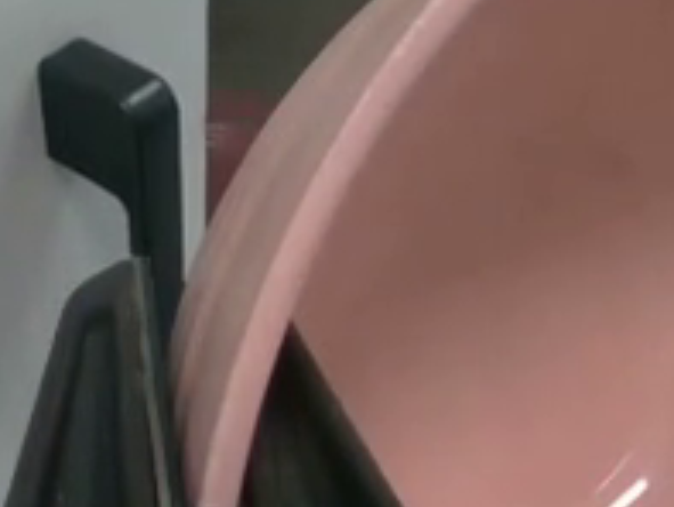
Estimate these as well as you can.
Is the surface at (487,371) less than 30 centimeters out from the lens?
=> Yes.
What is the distance between the camera and the surface at (107,111)? Roughly is fine.
=> 15 centimeters.
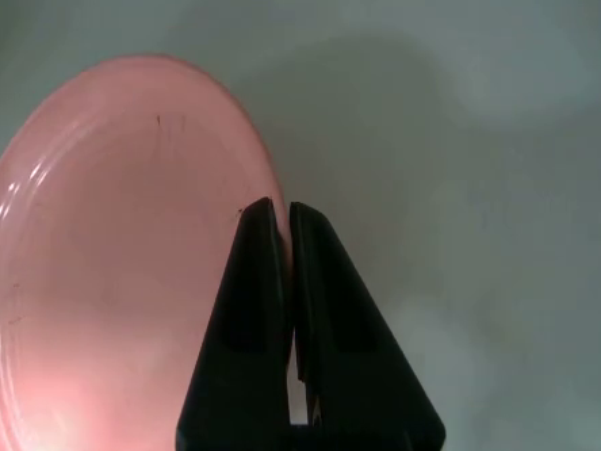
Is the surface at (566,364) less than 7 centimeters out from the lens?
=> No.
What is the distance between the camera and the plate located at (102,243)? Roughly is fine.
=> 17 centimeters.
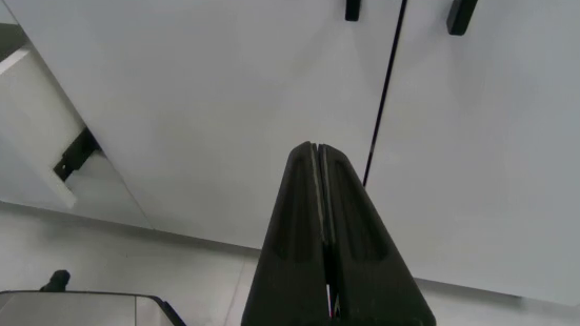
Is the cabinet doors located at (271,92) less than 20 centimeters out from the lens?
=> No.
What is the distance between the camera and the surface at (573,285)? Roughly is fine.
=> 51 centimeters.
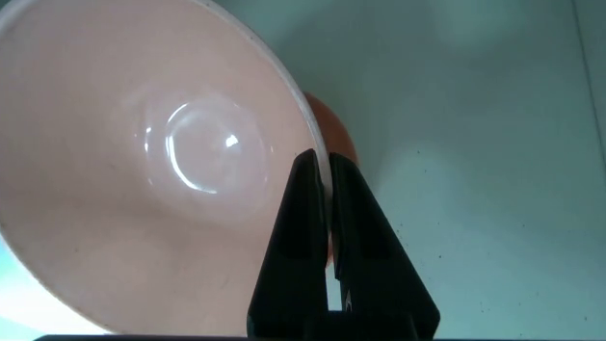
Is the surface at (123,101) less than 9 centimeters out from the lens?
=> No.
What is the distance between the camera and the surface at (395,100)? Roughly is fine.
=> 23 centimeters.
